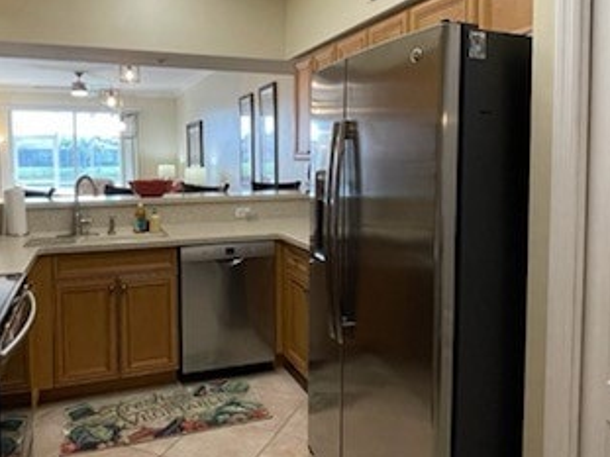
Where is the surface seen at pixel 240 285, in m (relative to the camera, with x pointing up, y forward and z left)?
(-0.33, 3.21, 0.41)

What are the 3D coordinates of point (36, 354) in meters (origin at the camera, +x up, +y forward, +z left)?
(-0.65, 2.77, 1.44)

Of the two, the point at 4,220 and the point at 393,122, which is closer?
the point at 393,122

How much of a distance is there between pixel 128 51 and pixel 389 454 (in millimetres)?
3065

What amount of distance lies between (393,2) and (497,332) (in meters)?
1.84

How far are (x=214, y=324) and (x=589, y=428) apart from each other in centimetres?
216

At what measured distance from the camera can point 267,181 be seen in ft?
19.6

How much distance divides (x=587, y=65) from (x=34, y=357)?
2819mm

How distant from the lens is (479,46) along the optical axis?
4.78 ft

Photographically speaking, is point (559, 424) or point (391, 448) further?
point (391, 448)

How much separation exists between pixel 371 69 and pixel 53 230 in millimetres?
2436

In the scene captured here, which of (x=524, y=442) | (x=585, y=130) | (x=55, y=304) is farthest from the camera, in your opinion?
(x=55, y=304)

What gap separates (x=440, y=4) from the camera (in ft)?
7.84

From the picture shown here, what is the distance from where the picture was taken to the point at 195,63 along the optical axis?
3932 mm

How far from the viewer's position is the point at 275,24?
3.89 meters

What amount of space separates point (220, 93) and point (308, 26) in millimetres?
3861

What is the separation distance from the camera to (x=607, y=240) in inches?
52.7

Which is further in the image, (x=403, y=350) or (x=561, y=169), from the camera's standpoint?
(x=403, y=350)

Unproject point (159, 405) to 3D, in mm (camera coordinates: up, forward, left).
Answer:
(-943, 2900, 801)

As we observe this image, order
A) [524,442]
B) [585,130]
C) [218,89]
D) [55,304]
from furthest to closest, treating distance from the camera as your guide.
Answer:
[218,89] → [55,304] → [524,442] → [585,130]

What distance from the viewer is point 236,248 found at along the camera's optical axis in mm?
3146

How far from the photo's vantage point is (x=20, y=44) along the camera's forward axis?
3270 millimetres

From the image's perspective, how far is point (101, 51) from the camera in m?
3.51
